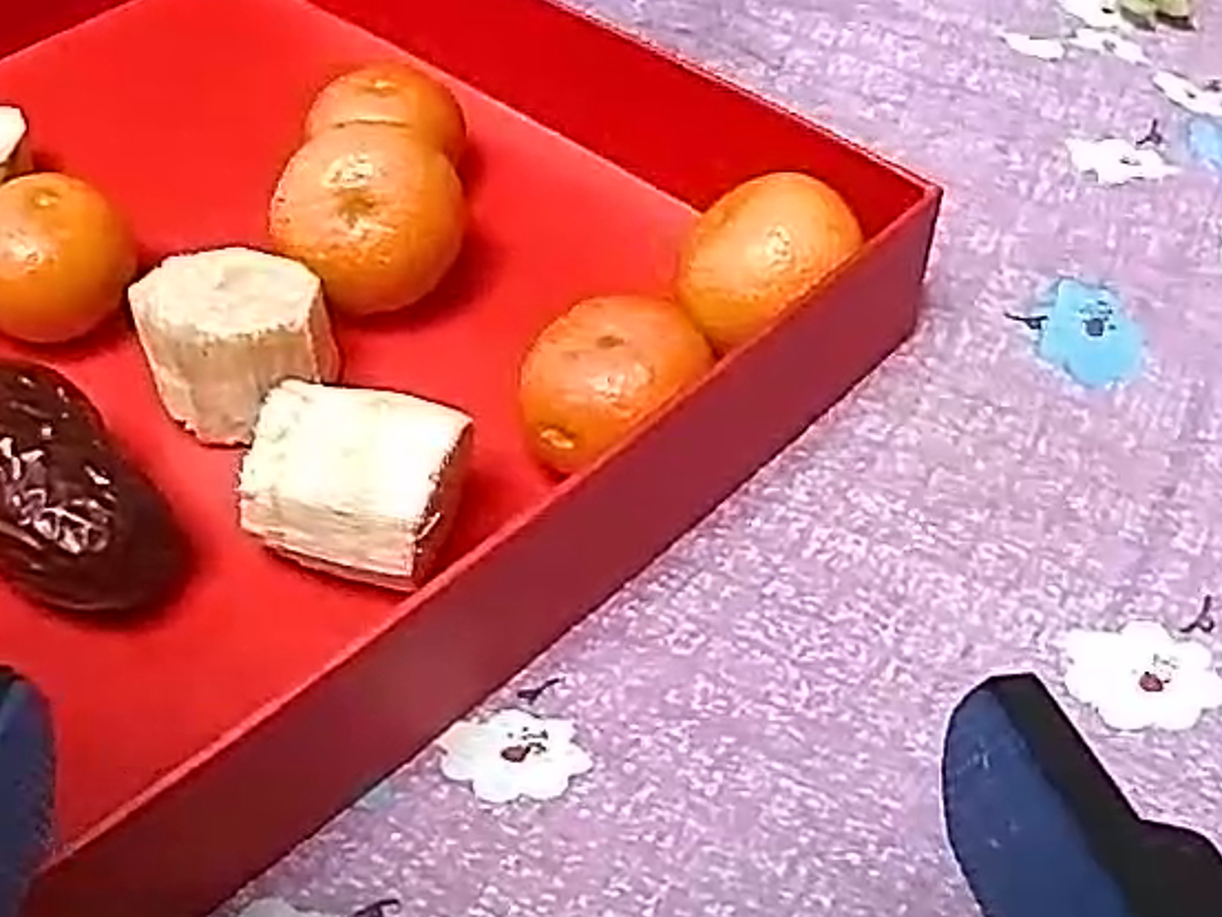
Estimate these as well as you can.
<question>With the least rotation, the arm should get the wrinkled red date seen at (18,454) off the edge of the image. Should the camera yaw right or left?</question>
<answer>right</answer>
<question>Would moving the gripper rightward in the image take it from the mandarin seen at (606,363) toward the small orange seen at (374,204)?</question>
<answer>no</answer>
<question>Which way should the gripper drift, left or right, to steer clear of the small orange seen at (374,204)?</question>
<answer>right</answer>
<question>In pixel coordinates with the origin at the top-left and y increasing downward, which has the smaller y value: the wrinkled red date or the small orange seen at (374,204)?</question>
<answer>the small orange</answer>
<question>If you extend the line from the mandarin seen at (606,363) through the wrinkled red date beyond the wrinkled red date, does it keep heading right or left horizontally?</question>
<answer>left</answer>
